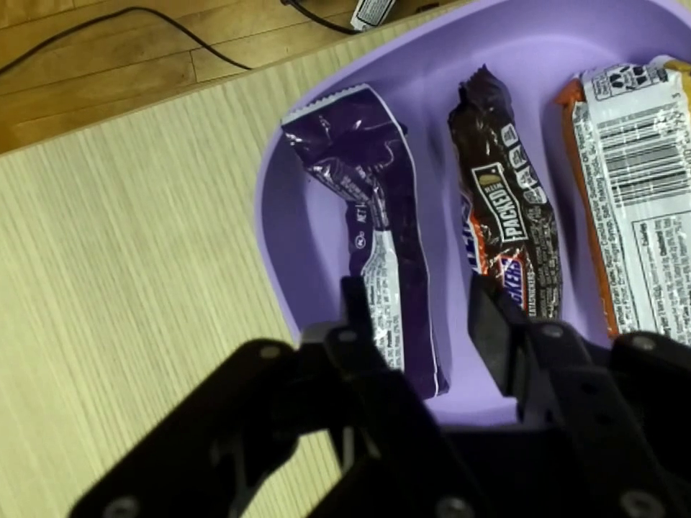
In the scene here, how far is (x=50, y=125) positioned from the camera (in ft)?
3.367

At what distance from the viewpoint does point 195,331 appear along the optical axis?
0.881 ft

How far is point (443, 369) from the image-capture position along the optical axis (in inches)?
10.02

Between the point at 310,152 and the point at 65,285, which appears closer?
the point at 310,152

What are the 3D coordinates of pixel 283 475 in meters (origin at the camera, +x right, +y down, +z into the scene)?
(-0.034, 0.117, 0.284)

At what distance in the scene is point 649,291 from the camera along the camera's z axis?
201 millimetres

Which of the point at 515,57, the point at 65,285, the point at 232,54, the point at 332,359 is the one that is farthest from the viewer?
the point at 232,54

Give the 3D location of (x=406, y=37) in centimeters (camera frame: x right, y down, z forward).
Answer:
(2.2, -8.0, 19.1)

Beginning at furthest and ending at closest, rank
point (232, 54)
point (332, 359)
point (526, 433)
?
point (232, 54) > point (332, 359) > point (526, 433)

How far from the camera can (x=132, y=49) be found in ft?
3.165

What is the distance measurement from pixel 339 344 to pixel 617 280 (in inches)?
5.29

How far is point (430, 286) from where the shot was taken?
9.62 inches

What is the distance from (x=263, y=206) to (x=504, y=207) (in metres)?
0.096

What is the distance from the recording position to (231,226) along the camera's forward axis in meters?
0.251

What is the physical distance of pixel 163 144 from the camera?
0.803 ft

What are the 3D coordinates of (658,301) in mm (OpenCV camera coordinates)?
(116, 16, 201)

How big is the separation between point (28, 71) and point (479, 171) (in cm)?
109.7

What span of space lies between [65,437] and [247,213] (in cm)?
17.6

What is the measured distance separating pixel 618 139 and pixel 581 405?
133 mm

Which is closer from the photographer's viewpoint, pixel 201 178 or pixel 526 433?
pixel 526 433

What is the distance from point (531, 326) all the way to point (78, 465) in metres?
0.283

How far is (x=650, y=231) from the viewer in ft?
0.641

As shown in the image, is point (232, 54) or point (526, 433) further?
point (232, 54)
